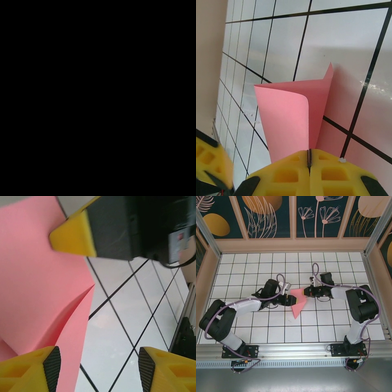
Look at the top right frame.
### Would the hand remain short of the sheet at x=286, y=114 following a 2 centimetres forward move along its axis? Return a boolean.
true

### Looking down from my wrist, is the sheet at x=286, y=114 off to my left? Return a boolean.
true

